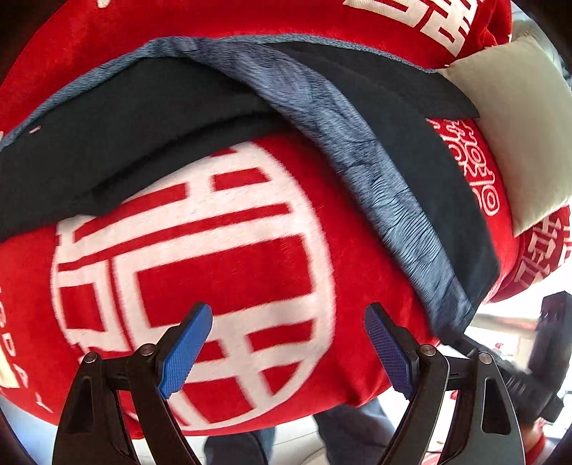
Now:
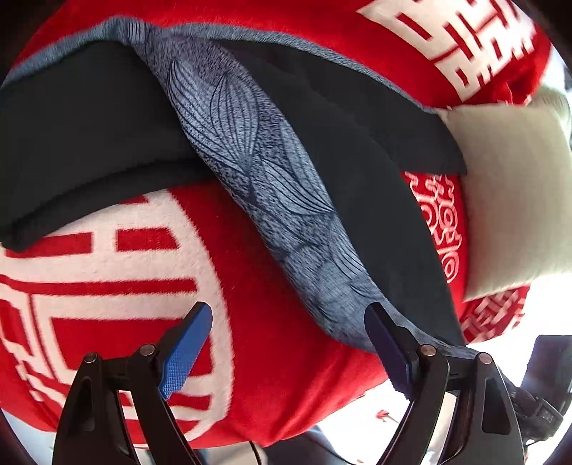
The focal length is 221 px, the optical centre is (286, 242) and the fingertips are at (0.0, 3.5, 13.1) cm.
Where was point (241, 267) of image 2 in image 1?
[325, 189]
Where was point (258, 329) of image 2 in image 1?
[351, 242]
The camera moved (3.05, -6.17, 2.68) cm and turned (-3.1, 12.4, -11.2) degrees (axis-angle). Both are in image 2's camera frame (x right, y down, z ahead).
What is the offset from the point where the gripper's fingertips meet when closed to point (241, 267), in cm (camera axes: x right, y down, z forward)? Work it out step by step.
Same point in image 1: (325, 189)
Lens distortion: small
With the camera's turn undone = (325, 189) rotated by (3.1, -12.4, 11.2) degrees = (288, 181)
Parallax in y = 181 - 267 = -86 px
Pixels from centre = 181 - 242 = -61 px
Depth = (focal length × move down - pixels from centre × move ahead) / parallax = (221 × (-6.17) - (-61) × 2.68) / (-86) = (-1363.57 - (-163.48)) / (-86) = -1200.09 / (-86) = 14.0 cm
Right of the camera ≈ -3.0 cm
Down from the camera ≈ 1.6 cm
From the fingertips = (right, down, depth) - fingertips = (-3.0, 1.6, 14.0) - (0.0, 3.5, 13.1) = (-3.0, -1.9, 0.9) cm
Between the fingers? maybe
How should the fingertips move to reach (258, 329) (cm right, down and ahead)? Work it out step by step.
Same point in image 1: (351, 242)
Lens distortion: small
With the camera's turn undone = (351, 242) rotated by (3.1, -12.4, 11.2) degrees = (302, 238)
Parallax in y = 238 - 329 = -91 px
Pixels from centre = 238 - 242 = -4 px
Depth = (focal length × move down - pixels from centre × move ahead) / parallax = (221 × (-6.17) - (-4) × 2.68) / (-91) = (-1363.57 - (-10.72)) / (-91) = -1352.85 / (-91) = 14.9 cm
Right of the camera ≈ -2.0 cm
Down from the camera ≈ 6.2 cm
From the fingertips = (right, down, depth) - fingertips = (-2.0, 6.2, 14.9) - (0.0, 3.5, 13.1) = (-2.0, 2.7, 1.8) cm
Between the fingers? no
